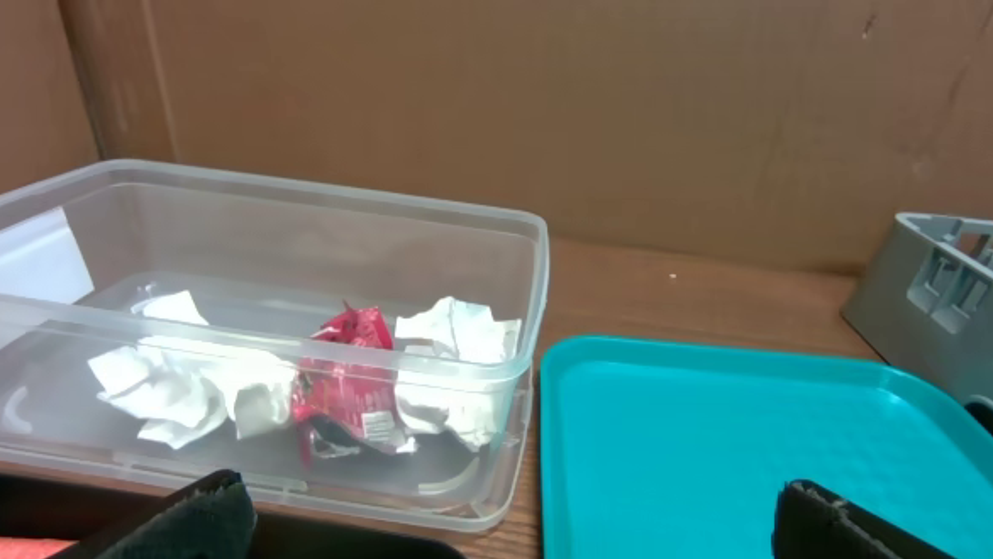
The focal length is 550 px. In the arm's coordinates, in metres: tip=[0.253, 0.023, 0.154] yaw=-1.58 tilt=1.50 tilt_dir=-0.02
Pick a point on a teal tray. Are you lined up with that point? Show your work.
Teal tray: pixel (685, 426)
Going straight down, the gripper lands: below the image
Offset right in the image ≈ 0.134 m
Offset up in the image ≈ 0.210 m
Image right, in the arm's axes = (cos(yaw), sin(yaw)) = (cos(-1.58), sin(-1.58)) = (-0.009, -1.000)
Image up, in the arm's axes = (-sin(yaw), cos(yaw)) = (1.000, -0.009)
Move = offset right × image right + offset up × image up = 0.134 × (-0.009, -1.000) + 0.210 × (1.000, -0.009) = (0.209, -0.136) m
Goal = tip + move = (0.253, 0.023) + (0.209, -0.136) = (0.462, -0.113) m
Distance to move = √(0.209² + (-0.136)²) = 0.249 m
Lined up (within 0.02 m)? 0.249 ≥ 0.02, so no
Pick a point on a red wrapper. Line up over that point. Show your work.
Red wrapper: pixel (341, 392)
Going straight down, the gripper lands: below the image
Offset right in the image ≈ -0.069 m
Offset up in the image ≈ 0.137 m
Image right, in the arm's axes = (cos(yaw), sin(yaw)) = (cos(-1.58), sin(-1.58)) = (-0.009, -1.000)
Image up, in the arm's axes = (-sin(yaw), cos(yaw)) = (1.000, -0.009)
Move = offset right × image right + offset up × image up = -0.069 × (-0.009, -1.000) + 0.137 × (1.000, -0.009) = (0.138, 0.068) m
Goal = tip + move = (0.253, 0.023) + (0.138, 0.068) = (0.391, 0.091) m
Distance to move = √(0.138² + 0.068²) = 0.154 m
Lined up already (within 0.02 m)? 0.154 ≥ 0.02, so no
